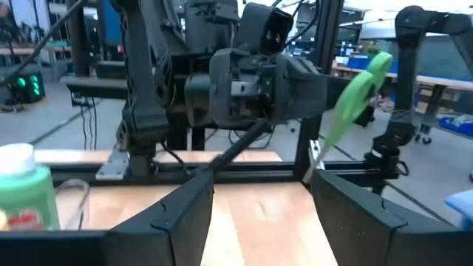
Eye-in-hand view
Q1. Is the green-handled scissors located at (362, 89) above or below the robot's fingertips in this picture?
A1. above

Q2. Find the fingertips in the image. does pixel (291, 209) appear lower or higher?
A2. lower

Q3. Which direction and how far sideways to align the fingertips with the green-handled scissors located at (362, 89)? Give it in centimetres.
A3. right: 8.7 cm

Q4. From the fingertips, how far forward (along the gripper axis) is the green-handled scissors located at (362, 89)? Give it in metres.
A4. 0.091 m

